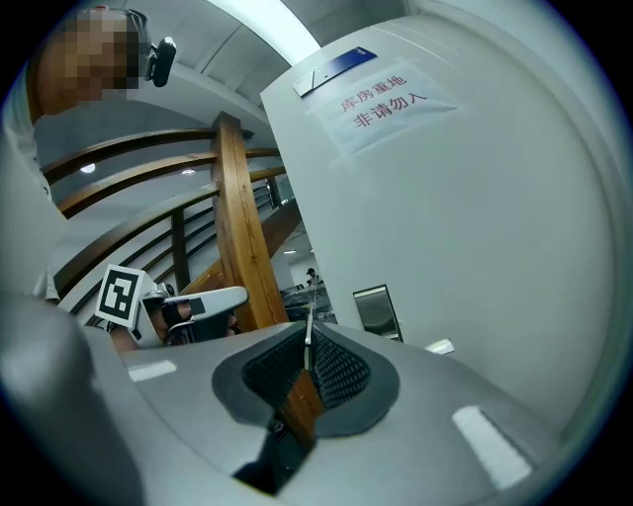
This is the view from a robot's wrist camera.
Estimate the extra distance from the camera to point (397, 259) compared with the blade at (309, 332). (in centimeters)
16.9 cm.
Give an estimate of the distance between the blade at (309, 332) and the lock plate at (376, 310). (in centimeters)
23.4 cm.
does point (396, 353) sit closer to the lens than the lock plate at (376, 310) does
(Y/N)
Y.
